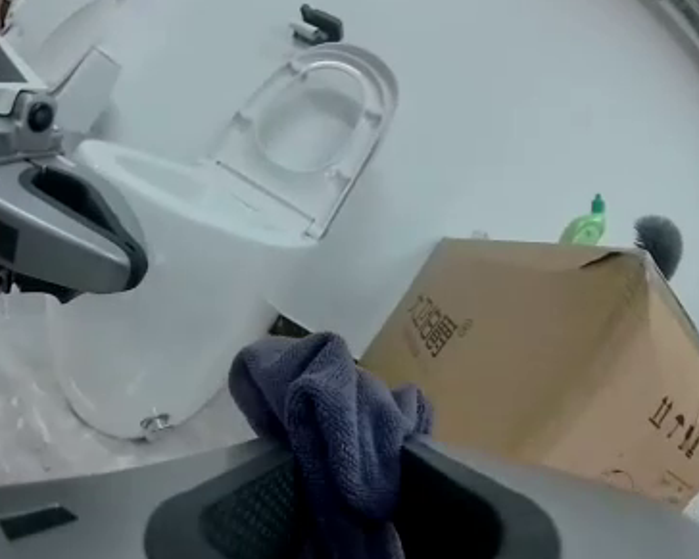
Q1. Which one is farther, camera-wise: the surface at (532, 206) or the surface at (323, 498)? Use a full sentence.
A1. Of the surface at (532, 206) and the surface at (323, 498), the one sitting further away is the surface at (532, 206).

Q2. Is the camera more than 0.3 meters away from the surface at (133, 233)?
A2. No.

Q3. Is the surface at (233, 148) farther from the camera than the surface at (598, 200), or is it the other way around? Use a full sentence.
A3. When the surface at (233, 148) and the surface at (598, 200) are compared by camera distance, the farther is the surface at (233, 148).

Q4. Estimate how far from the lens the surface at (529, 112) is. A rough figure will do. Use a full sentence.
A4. The surface at (529, 112) appears at a camera distance of 0.90 meters.

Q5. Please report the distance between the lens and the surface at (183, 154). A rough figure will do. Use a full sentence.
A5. In this image, the depth of the surface at (183, 154) is roughly 0.98 meters.

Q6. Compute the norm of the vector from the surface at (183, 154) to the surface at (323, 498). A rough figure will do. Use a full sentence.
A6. Taking depth into account, the surface at (183, 154) and the surface at (323, 498) are 1.23 meters apart.

